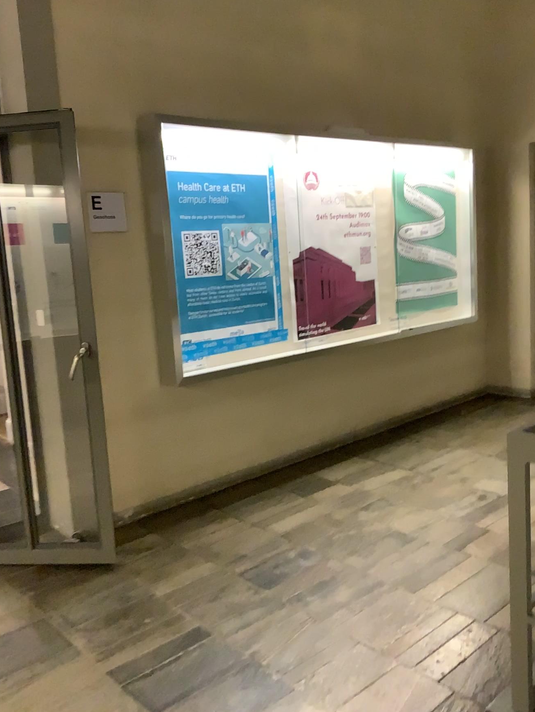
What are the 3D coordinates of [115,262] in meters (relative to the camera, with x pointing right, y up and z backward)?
(-0.83, 0.51, -3.53)

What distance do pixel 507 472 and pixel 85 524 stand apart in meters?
2.29

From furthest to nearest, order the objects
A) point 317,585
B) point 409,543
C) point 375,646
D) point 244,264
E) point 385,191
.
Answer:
point 385,191 → point 244,264 → point 409,543 → point 317,585 → point 375,646

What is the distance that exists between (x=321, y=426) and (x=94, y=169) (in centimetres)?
236

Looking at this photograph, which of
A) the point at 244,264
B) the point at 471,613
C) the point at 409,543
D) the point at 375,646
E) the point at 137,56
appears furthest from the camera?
the point at 244,264

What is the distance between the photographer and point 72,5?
3.22 meters

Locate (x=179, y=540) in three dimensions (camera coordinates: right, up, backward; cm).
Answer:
(-45, -95, -339)

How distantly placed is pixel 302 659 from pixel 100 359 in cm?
189

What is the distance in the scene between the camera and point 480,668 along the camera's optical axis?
226 centimetres

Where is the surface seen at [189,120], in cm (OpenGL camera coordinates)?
(-45, 136, -372)

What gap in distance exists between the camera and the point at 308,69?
433 cm

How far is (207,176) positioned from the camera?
380cm

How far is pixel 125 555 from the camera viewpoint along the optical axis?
323 cm

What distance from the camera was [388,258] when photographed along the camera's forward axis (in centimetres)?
497

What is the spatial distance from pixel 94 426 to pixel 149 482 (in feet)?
2.70

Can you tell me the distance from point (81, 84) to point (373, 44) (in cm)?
239

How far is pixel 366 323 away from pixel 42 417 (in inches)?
96.5

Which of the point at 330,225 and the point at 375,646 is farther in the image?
the point at 330,225

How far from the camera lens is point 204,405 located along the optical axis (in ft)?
13.1

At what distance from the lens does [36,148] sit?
3128 millimetres

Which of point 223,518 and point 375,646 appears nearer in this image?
point 375,646

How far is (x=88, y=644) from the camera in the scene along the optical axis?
252 centimetres

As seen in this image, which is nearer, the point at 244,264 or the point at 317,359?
the point at 244,264
